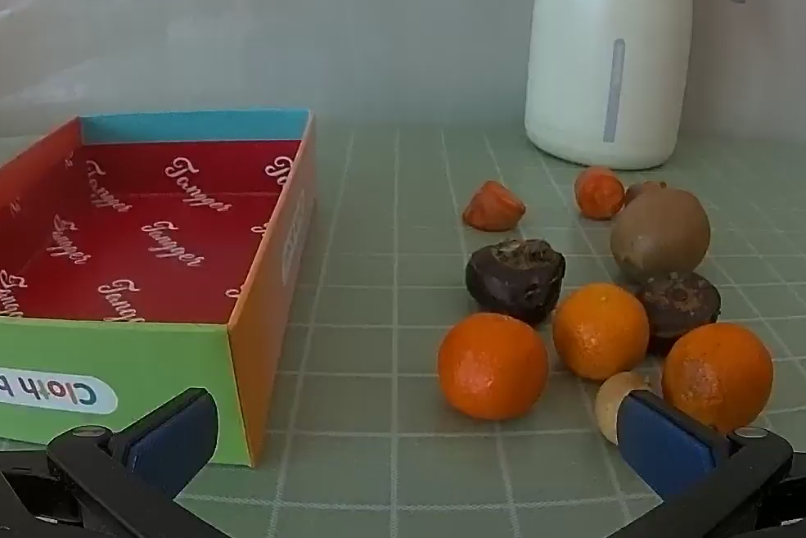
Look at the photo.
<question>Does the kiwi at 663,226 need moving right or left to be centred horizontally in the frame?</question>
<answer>left</answer>
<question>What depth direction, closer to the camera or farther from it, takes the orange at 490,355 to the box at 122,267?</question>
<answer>farther</answer>
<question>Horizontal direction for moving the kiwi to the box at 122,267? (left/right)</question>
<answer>left</answer>
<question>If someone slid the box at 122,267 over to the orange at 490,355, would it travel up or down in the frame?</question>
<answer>down</answer>
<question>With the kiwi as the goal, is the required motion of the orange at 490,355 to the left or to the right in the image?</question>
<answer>right</answer>
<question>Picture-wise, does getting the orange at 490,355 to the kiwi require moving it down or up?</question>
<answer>up</answer>
